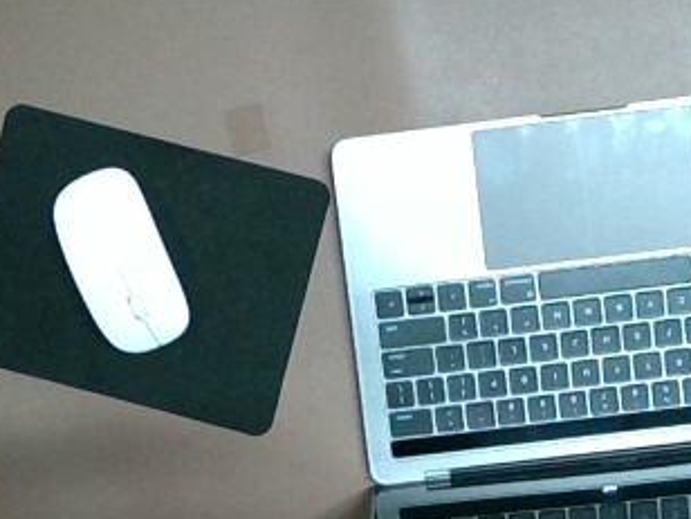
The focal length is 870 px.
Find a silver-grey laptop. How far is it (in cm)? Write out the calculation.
Location: (620, 277)
Endpoints: (583, 114), (624, 451)
Apparent size = √((624 - 583)² + (451 - 114)²) = 339 px
True size ≈ 20.5 cm
Depth = focal length × true size / apparent size = 870 × 20.5 / 339 = 52.6 cm
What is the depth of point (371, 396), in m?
0.534
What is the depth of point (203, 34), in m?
0.526
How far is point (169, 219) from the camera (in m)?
0.534
